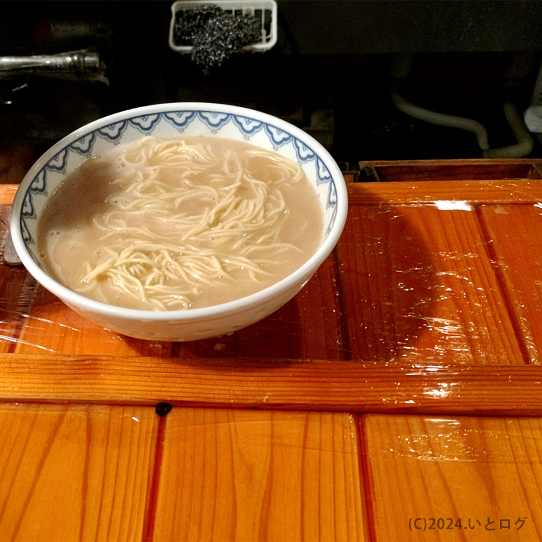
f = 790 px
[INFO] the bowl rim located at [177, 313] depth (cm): 41.1
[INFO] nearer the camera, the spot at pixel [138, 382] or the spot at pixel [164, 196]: spot at pixel [138, 382]
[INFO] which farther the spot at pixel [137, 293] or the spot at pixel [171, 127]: spot at pixel [171, 127]
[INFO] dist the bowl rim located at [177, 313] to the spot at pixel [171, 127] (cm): 19.9
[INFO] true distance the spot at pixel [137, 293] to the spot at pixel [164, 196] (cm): 9.3
